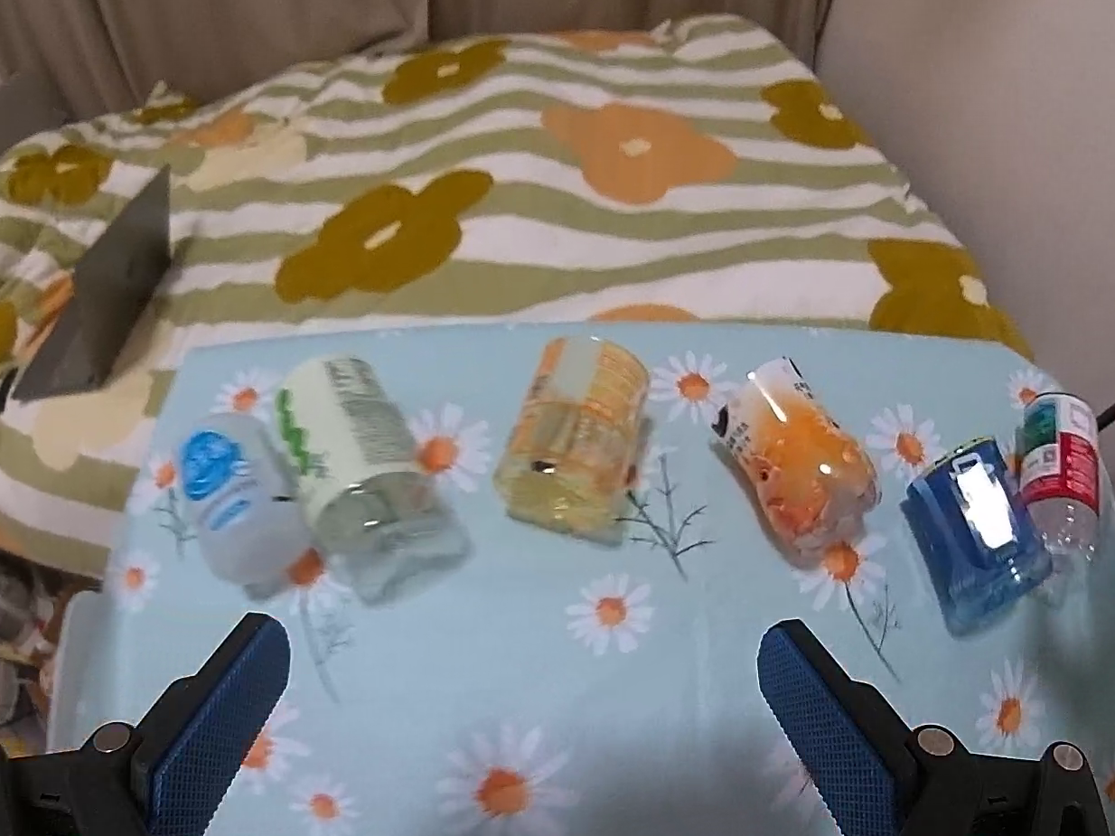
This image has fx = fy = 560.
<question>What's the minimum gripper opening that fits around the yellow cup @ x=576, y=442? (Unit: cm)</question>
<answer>6.2 cm</answer>
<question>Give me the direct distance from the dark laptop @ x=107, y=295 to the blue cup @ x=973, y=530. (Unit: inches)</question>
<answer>35.2 in</answer>
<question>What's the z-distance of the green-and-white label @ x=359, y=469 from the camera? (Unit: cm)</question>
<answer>23.5 cm</answer>
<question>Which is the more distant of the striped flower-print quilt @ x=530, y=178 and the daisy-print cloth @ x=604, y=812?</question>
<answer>the striped flower-print quilt</answer>
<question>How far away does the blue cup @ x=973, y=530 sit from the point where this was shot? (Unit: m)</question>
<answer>0.209 m</answer>
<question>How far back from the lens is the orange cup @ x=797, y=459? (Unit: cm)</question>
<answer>23.2 cm</answer>
